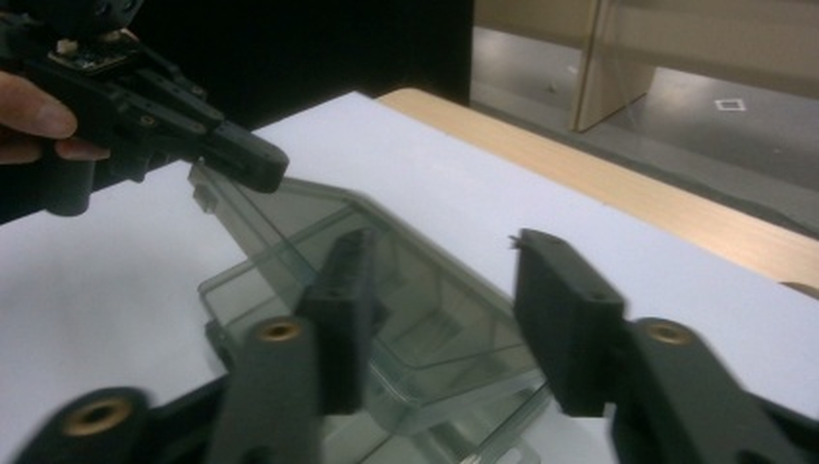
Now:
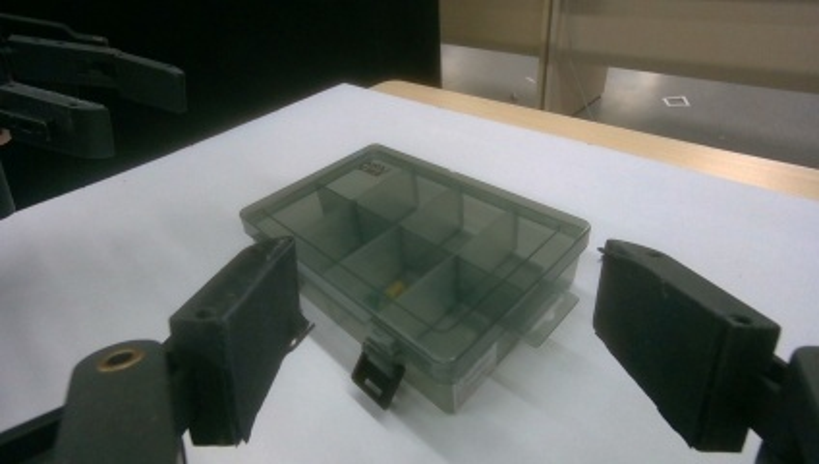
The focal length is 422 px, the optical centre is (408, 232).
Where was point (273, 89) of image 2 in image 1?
[291, 79]
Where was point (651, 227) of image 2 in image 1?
hidden
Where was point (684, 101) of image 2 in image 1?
[739, 105]
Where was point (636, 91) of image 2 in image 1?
[686, 91]
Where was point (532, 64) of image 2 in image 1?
[574, 56]
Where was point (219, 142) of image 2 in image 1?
hidden
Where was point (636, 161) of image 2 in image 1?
[654, 234]
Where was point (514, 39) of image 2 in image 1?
[557, 29]
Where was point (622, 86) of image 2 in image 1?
[672, 83]
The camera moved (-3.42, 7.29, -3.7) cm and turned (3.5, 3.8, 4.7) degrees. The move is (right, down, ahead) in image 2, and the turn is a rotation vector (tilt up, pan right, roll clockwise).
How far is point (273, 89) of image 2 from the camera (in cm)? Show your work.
Same point in image 1: (291, 79)
Lens distortion: small
Without the rotation = (291, 79) rotated by (-3.5, -3.8, -4.7) degrees = (252, 116)
Disparity in y = 116 − 89 = 27 px
Pixels from centre = 116 − 232 = -116 px
Depth = (focal length × move down − pixels from centre × move ahead) ÷ disparity = (422 × 7.29 − (-116) × (-3.7)) ÷ 27 = (3076.38 − 429.2) ÷ 27 = 2647.18 ÷ 27 = 98.0 cm
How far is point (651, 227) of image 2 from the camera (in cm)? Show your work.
Same point in image 1: hidden, so can't triangulate
Depth ≈ 31.0 cm
